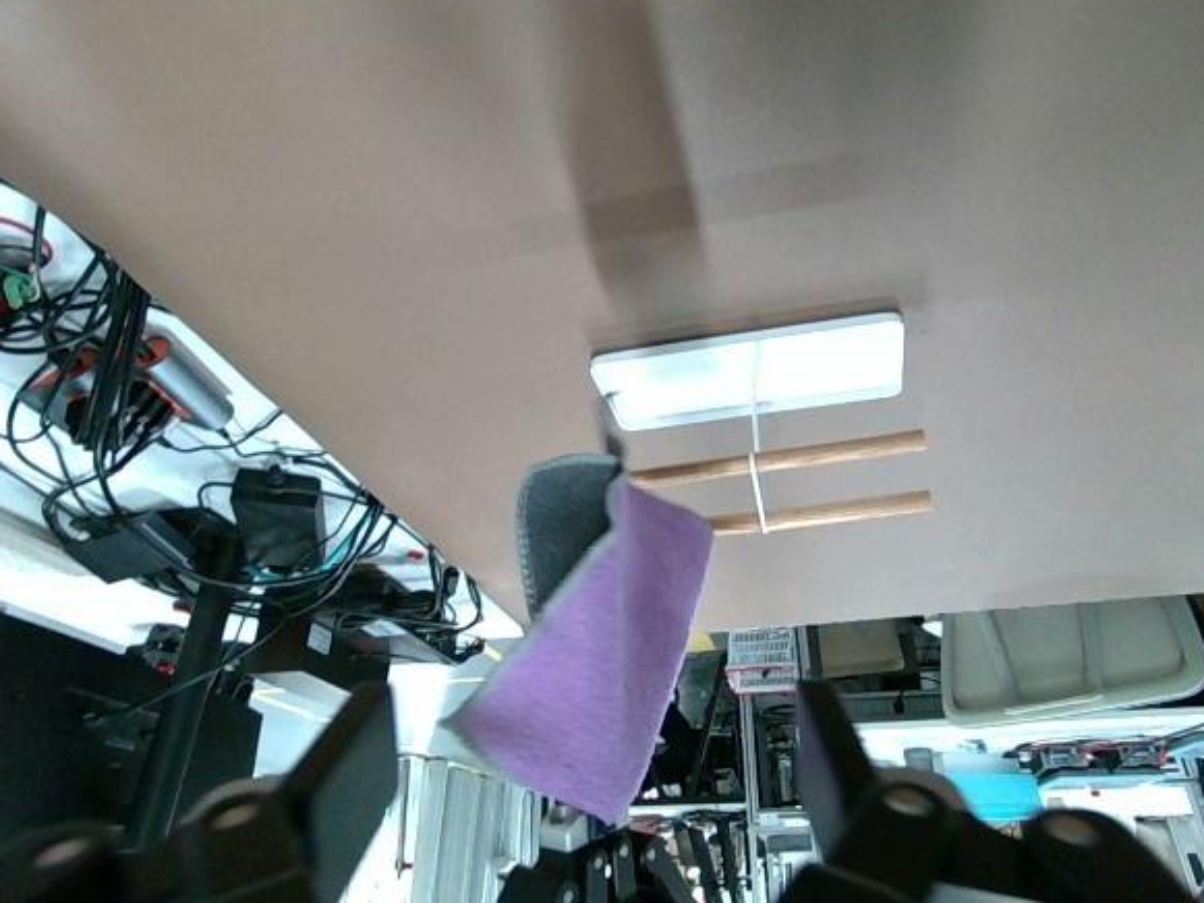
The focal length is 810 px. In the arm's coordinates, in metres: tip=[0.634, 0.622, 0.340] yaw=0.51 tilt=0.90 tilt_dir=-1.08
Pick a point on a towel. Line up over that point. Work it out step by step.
Towel: at (606, 632)
Where the gripper would land: above the picture
Error right in the picture ~ -0.007 m
Error up in the picture ~ -0.136 m
Picture right, in the arm's axes = (cos(yaw), sin(yaw)) = (cos(0.51), sin(0.51)) = (0.873, 0.488)
Picture up, in the arm's axes = (-sin(yaw), cos(yaw)) = (-0.488, 0.873)
Move = error right * picture right + error up * picture up = -0.007 * (0.873, 0.488) + (-0.136) * (-0.488, 0.873) = (0.060, -0.122) m
New position = tip + move = (0.634, 0.622) + (0.060, -0.122) = (0.694, 0.500) m
Length of the move = sqrt(0.060**2 + (-0.122)**2) = 0.136 m
Lined up before moving (within 0.02 m)? 0.136 >= 0.02, so no
